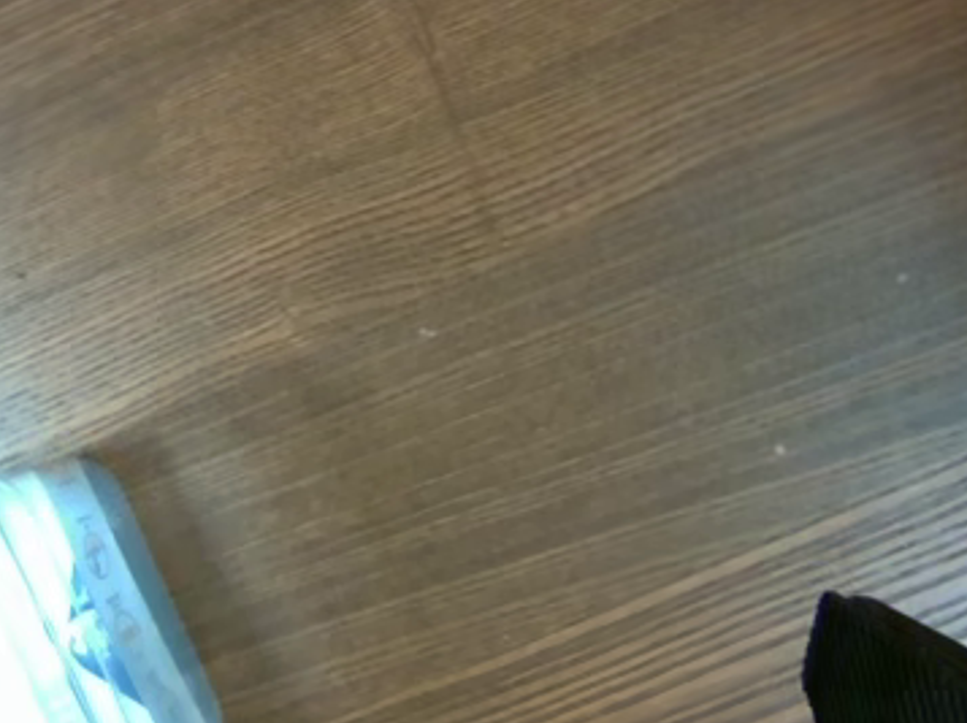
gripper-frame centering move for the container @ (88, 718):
Left 9.2 centimeters, then down 13.9 centimeters.
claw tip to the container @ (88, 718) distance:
19.7 centimeters.
